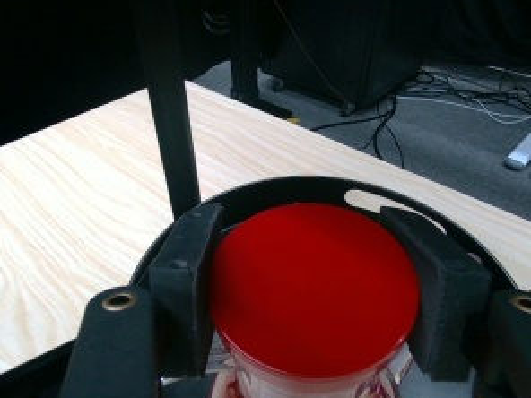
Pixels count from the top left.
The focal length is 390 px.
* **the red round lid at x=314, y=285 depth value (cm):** 8
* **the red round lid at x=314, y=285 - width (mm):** 41
